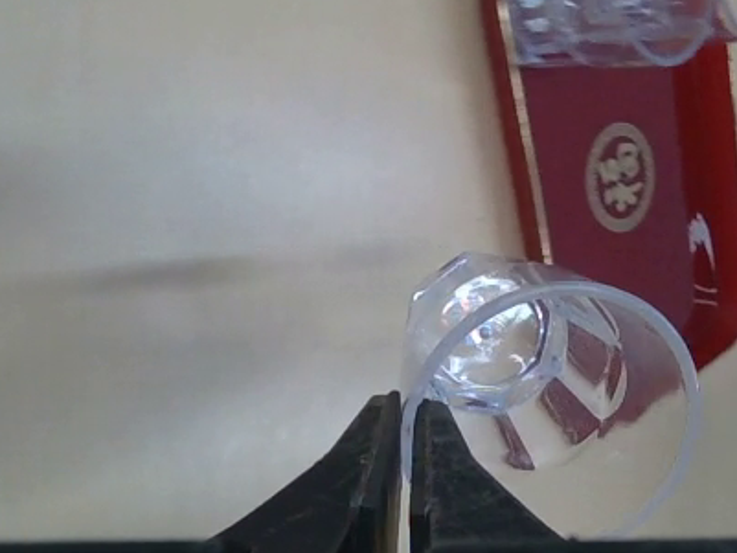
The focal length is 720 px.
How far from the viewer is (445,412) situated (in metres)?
0.129

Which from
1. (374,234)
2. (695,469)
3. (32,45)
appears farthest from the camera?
(695,469)

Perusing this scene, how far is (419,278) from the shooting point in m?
0.300

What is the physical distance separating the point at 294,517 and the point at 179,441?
17.5cm

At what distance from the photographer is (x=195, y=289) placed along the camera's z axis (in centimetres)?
24.8

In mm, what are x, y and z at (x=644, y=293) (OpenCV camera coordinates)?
(151, 9, 383)

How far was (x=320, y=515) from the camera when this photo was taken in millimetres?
84

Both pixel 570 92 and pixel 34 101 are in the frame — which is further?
pixel 570 92

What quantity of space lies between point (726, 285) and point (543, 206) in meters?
0.177

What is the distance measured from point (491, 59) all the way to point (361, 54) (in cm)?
6.5

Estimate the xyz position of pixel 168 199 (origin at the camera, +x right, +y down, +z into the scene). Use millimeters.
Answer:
(-64, -24, 240)

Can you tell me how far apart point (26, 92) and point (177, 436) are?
115mm

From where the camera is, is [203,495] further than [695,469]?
No

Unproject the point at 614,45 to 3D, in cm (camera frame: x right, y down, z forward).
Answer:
(9.6, -9.0, 27.8)

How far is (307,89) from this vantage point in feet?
0.868

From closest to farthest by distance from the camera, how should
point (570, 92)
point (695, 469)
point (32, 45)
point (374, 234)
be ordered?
point (32, 45) → point (374, 234) → point (570, 92) → point (695, 469)

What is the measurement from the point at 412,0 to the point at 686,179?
0.201 metres

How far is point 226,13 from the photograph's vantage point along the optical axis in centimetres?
24.7

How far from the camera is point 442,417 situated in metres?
0.124

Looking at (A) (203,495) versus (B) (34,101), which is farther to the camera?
(A) (203,495)

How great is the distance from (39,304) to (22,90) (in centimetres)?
6.1

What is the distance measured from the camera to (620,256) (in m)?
0.367

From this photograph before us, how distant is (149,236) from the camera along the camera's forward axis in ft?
0.781
